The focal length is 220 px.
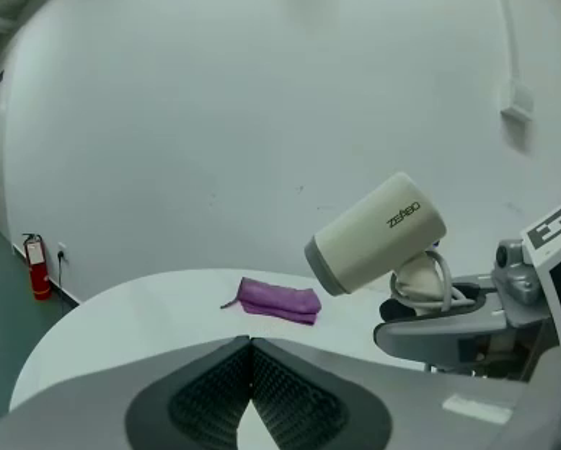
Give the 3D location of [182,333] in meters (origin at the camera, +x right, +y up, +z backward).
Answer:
(-0.147, -0.169, -0.290)

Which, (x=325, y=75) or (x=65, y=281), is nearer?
(x=325, y=75)

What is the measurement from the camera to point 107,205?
756mm

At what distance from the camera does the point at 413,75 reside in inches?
18.24

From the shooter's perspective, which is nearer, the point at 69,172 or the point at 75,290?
the point at 69,172

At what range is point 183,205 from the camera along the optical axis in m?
0.665

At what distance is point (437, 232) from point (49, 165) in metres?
1.649

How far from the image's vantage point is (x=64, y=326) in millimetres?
212

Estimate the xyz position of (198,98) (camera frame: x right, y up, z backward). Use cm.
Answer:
(-24.2, 39.3, -58.7)

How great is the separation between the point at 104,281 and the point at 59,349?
0.906m

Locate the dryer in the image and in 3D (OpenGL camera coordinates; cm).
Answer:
(377, 237), at (7.9, -1.0, -17.4)

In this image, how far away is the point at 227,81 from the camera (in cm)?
56.0

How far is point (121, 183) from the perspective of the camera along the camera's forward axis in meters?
0.715

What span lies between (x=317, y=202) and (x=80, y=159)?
1.083m

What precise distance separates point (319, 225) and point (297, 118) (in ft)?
0.944

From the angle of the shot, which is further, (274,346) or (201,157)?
(201,157)

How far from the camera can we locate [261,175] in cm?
59.3

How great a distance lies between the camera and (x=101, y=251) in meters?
0.822
